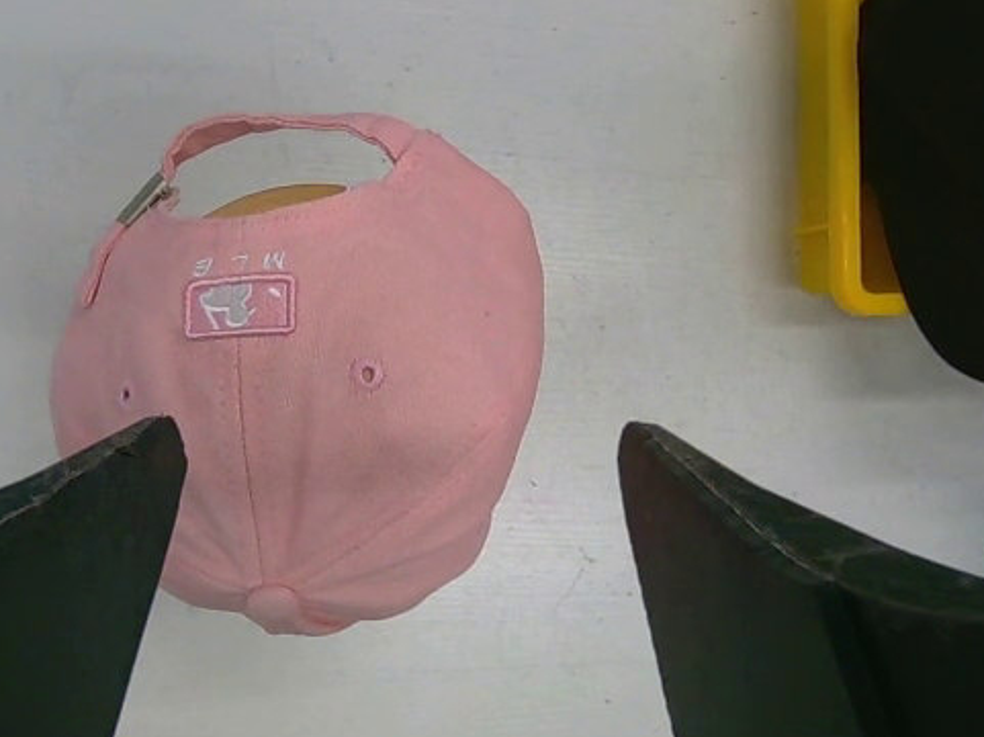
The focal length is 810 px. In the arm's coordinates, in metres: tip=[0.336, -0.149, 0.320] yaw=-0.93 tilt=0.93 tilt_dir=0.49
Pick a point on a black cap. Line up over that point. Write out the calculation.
Black cap: pixel (980, 13)
Spot straight below the gripper: (358, 419)
Gap right in the image ≈ 0.304 m
Gap up in the image ≈ 0.181 m
Image right, in the arm's axes = (cos(yaw), sin(yaw)) = (cos(-0.93), sin(-0.93)) = (0.598, -0.802)
Image up, in the arm's axes = (-sin(yaw), cos(yaw)) = (0.802, 0.598)
Move = gap right × image right + gap up × image up = 0.304 × (0.598, -0.802) + 0.181 × (0.802, 0.598) = (0.327, -0.136) m
Target = tip + move = (0.336, -0.149) + (0.327, -0.136) = (0.663, -0.285) m
Distance to move = √(0.327² + (-0.136)²) = 0.354 m
Already lined up (within 0.02 m)? 0.354 ≥ 0.02, so no
